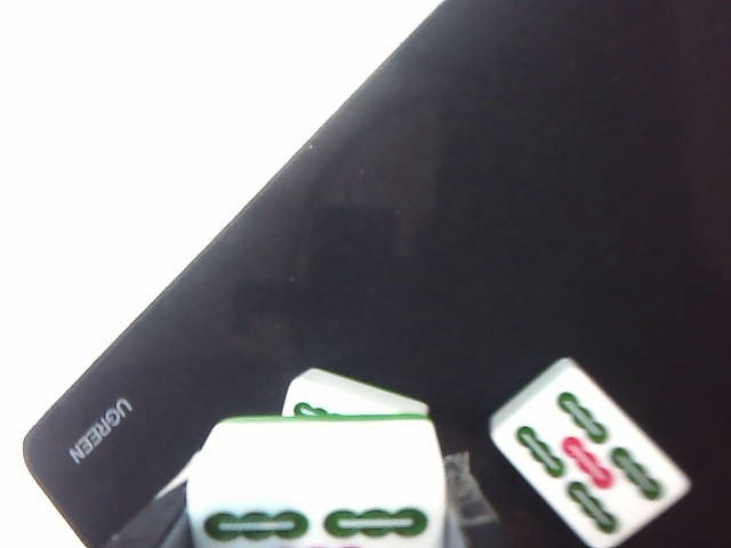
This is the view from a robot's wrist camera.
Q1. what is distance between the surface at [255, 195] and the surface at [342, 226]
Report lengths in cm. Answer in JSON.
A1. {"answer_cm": 3.7}

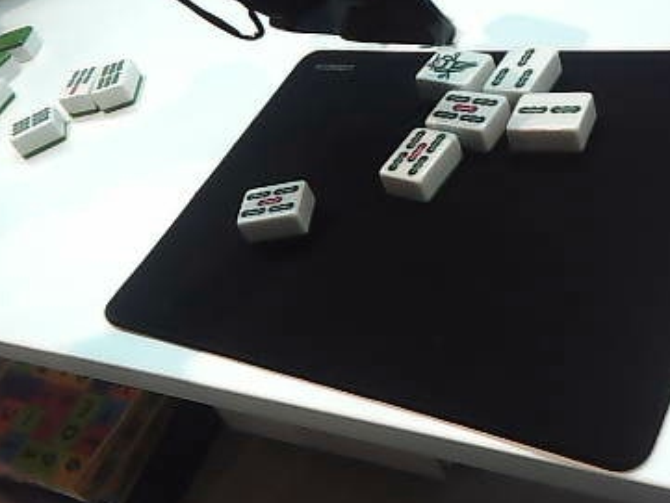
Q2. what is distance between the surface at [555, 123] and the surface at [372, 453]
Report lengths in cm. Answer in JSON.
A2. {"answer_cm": 90.8}

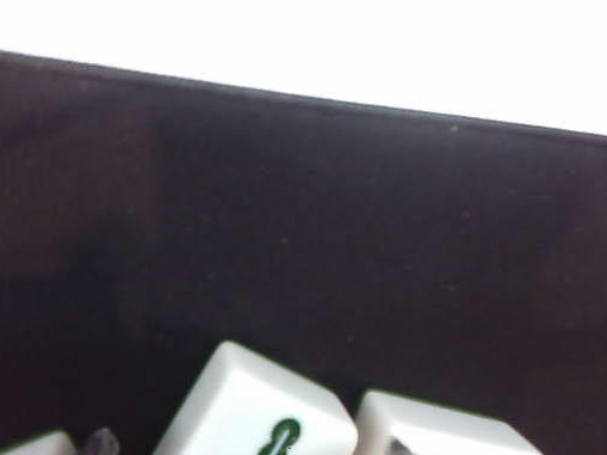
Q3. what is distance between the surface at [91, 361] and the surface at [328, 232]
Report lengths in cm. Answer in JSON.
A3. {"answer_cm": 6.2}

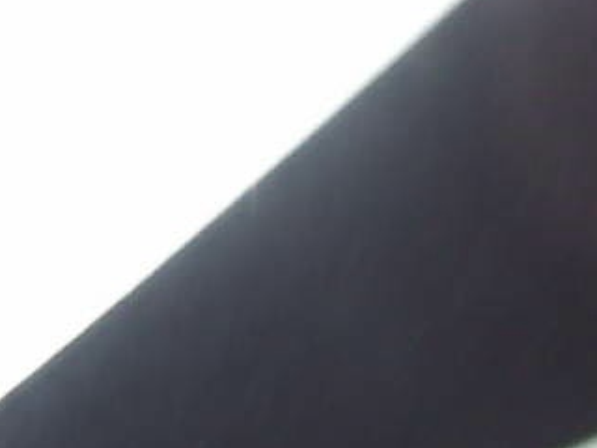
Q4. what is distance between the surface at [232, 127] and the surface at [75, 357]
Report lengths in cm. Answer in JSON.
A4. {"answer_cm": 5.2}

